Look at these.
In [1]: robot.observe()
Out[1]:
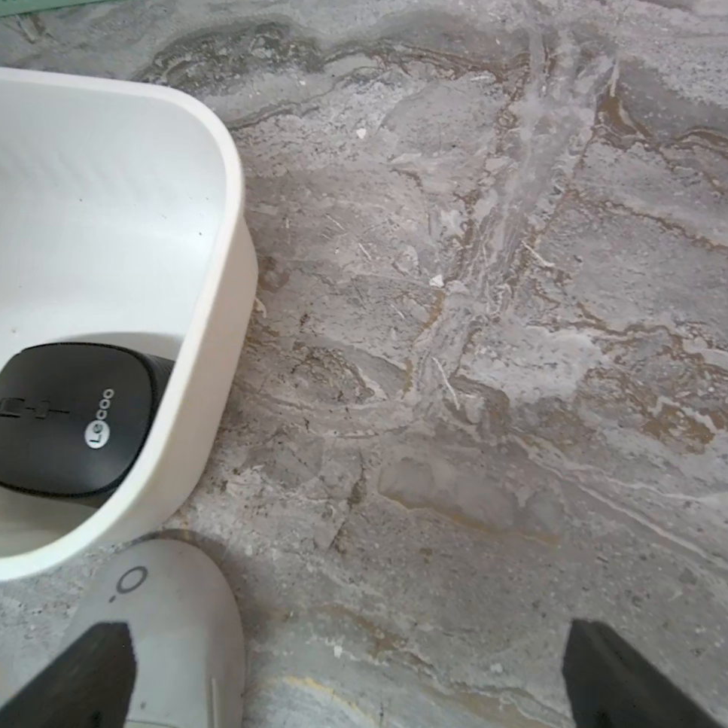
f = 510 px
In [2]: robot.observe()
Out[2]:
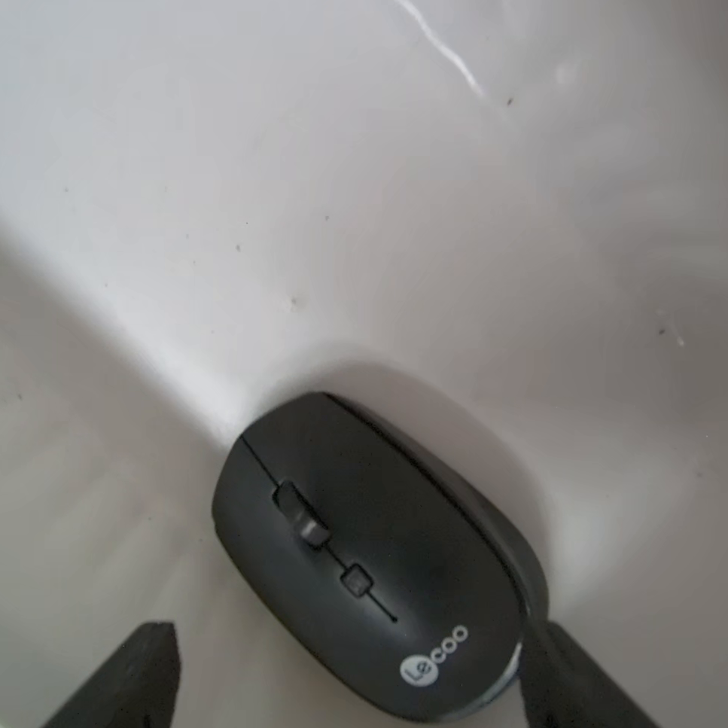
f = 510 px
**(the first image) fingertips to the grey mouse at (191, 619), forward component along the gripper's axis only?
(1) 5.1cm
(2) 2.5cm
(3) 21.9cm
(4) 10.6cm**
(1)

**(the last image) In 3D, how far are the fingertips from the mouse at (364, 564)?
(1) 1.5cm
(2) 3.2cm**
(2)

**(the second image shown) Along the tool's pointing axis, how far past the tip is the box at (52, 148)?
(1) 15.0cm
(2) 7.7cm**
(2)

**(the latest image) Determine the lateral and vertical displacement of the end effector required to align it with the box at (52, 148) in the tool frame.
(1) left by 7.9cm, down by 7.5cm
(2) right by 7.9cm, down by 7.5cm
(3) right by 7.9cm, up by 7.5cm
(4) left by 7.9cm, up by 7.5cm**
(4)

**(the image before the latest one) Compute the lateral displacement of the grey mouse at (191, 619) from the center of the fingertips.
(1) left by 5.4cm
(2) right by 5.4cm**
(1)

